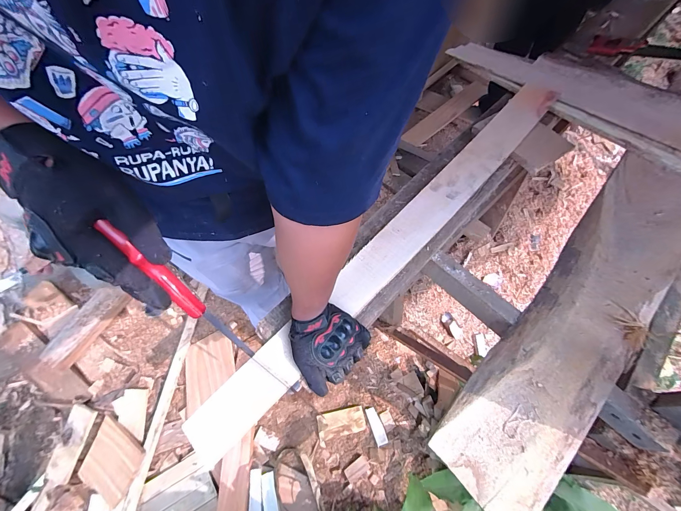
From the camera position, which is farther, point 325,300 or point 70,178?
point 325,300

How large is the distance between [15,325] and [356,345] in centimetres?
159.4

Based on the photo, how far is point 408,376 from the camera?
3.776 feet

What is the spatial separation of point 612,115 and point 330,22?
875 mm

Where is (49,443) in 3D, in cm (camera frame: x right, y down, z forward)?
(-117.6, 75.9, 118.1)

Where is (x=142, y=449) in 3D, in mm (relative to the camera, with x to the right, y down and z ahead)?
(-689, 674, 1016)

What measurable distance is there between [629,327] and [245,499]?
1.12m

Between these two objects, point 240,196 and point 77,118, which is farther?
point 240,196

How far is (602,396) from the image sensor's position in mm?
455

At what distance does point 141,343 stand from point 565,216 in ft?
6.48

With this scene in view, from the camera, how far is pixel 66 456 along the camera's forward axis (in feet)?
3.51

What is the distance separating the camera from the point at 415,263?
578 millimetres

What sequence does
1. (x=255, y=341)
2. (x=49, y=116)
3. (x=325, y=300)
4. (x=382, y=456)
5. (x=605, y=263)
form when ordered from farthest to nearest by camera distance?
(x=255, y=341) > (x=382, y=456) > (x=605, y=263) > (x=325, y=300) > (x=49, y=116)

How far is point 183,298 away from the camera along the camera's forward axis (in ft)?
1.02

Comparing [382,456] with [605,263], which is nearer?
[605,263]

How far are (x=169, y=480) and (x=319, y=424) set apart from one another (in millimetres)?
553

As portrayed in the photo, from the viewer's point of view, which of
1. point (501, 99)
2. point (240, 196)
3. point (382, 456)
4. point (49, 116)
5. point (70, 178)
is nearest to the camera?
point (49, 116)

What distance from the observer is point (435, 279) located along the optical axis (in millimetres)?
647

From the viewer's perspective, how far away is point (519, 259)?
1321 millimetres

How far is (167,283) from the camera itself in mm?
302

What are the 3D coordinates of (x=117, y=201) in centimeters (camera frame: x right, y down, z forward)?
(-19.8, -4.8, 25.9)

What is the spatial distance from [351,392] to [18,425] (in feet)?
4.57

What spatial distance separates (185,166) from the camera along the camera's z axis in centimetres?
30.3
